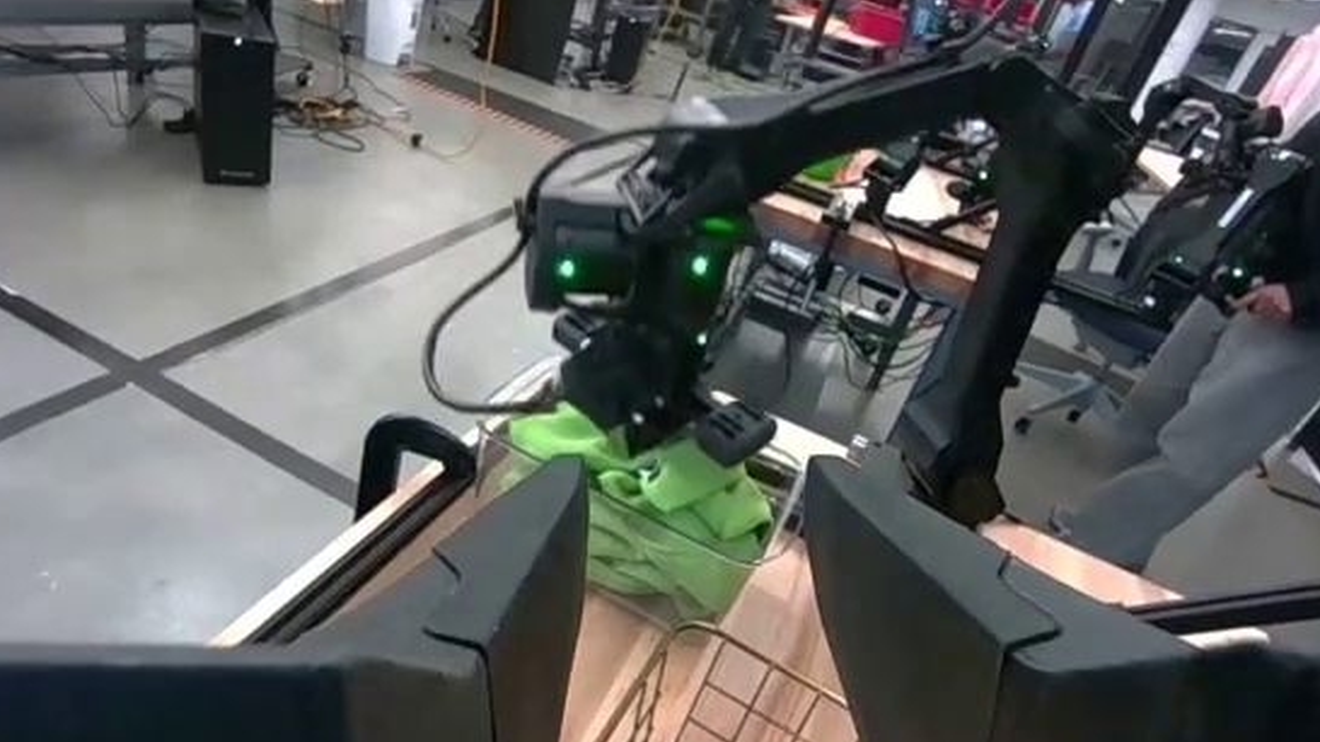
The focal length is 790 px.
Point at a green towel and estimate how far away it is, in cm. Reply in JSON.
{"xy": [680, 508], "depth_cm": 55.4}
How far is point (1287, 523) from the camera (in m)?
2.918
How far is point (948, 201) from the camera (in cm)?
191.5
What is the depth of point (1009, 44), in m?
0.494
